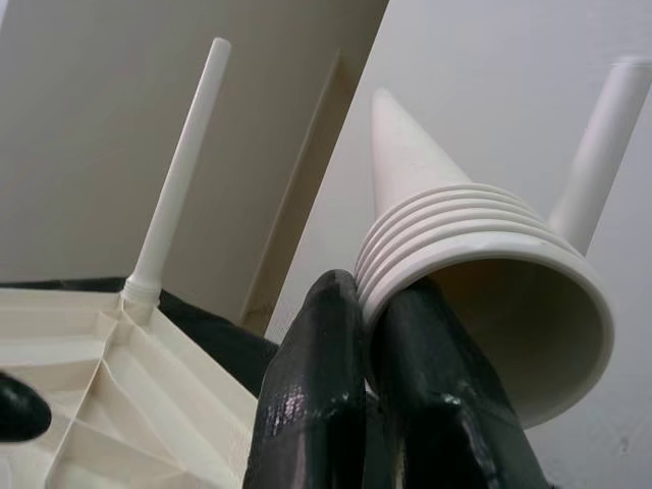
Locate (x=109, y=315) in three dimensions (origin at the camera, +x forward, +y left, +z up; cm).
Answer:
(46.7, 24.8, -9.0)

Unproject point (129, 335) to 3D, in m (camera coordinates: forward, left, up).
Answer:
(0.447, 0.215, -0.108)

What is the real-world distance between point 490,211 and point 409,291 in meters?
0.023

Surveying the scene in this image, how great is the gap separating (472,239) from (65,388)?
37.5cm

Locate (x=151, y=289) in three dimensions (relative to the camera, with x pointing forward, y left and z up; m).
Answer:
(0.538, 0.230, -0.069)

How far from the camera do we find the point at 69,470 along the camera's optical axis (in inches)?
10.34

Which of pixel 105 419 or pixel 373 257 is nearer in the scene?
pixel 373 257

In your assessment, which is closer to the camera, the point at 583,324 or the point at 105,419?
the point at 583,324

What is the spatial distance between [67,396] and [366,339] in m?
0.345

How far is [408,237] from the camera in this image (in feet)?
0.257

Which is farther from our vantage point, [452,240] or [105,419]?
[105,419]

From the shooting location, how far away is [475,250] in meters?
0.067

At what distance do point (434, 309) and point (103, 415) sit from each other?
1.147ft

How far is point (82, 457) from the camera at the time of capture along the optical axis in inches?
10.74

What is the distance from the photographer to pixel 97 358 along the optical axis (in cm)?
38.0

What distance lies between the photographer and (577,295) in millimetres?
79

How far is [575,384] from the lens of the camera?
7.8 cm

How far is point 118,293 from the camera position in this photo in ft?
1.680

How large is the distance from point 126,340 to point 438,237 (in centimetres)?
44.7

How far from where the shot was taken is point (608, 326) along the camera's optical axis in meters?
0.070
